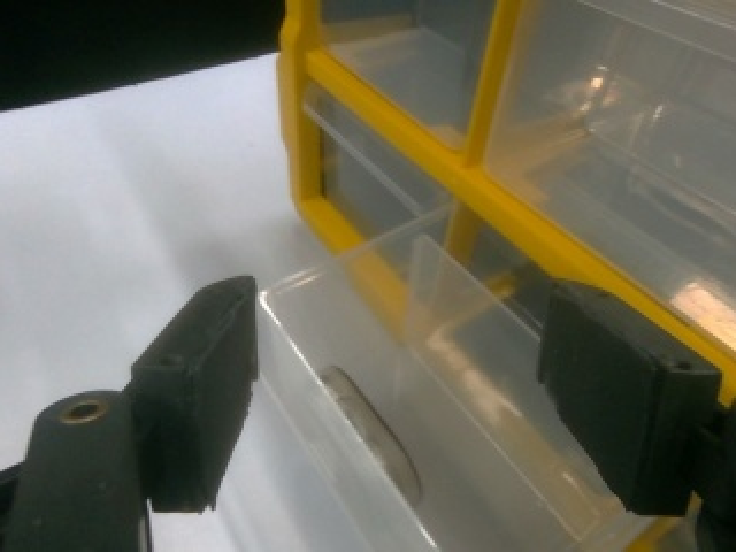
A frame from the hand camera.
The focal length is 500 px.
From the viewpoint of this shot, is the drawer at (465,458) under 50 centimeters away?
yep

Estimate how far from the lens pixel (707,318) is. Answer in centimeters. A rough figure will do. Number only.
14

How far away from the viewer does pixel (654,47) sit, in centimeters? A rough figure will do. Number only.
13

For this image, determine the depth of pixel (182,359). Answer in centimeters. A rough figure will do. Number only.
7

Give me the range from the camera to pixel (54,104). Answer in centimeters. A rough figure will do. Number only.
43

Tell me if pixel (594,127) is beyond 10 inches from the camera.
nope

